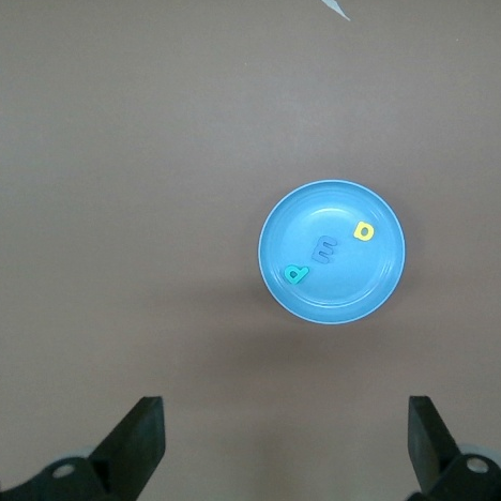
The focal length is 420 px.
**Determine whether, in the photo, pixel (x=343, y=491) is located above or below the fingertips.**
Below.

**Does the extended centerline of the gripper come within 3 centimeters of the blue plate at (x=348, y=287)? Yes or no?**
No.

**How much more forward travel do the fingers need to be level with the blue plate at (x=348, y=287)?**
Approximately 41.8 centimeters.

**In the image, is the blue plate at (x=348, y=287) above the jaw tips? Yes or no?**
Yes.

